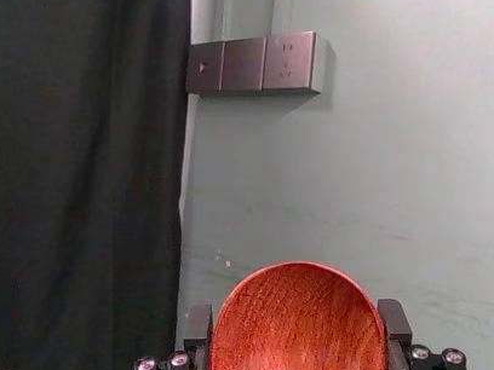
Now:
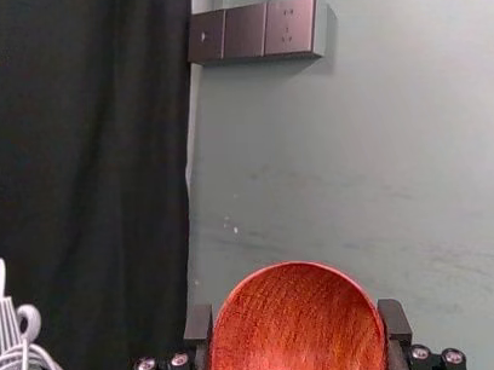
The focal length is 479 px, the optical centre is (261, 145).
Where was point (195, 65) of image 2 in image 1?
[192, 96]
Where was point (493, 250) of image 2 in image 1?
[489, 298]
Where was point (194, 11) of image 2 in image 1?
[193, 41]
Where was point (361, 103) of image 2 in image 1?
[358, 141]
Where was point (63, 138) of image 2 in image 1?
[56, 165]
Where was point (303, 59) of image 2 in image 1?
[301, 95]
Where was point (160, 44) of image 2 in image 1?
[158, 72]
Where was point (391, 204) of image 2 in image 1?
[386, 246]
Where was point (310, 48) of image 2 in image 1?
[308, 85]
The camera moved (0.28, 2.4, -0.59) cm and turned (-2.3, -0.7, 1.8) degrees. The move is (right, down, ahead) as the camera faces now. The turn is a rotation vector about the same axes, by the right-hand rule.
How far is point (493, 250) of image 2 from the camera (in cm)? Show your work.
In image 1: (489, 298)
Lens distortion: small
Corrected for the turn = (489, 298) rotated by (2.3, 0.7, -1.8) degrees = (498, 271)
Shift in y = 271 - 250 = 21 px
Pixels from centre = 271 - 145 = 126 px
Depth = (focal length * move down - pixels from centre * move ahead) / shift = (479 * 2.4 - 126 * (-0.59)) / 21 = (1149.6 - (-74.34)) / 21 = 1223.94 / 21 = 58.3 cm
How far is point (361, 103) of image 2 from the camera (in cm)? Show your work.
In image 1: (358, 141)
Lens distortion: small
Corrected for the turn = (358, 141) rotated by (2.3, 0.7, -1.8) degrees = (364, 119)
Shift in y = 119 - 103 = 16 px
Pixels from centre = 119 - 145 = -26 px
Depth = (focal length * move down - pixels from centre * move ahead) / shift = (479 * 2.4 - (-26) * (-0.59)) / 16 = (1149.6 - 15.34) / 16 = 1134.26 / 16 = 70.9 cm
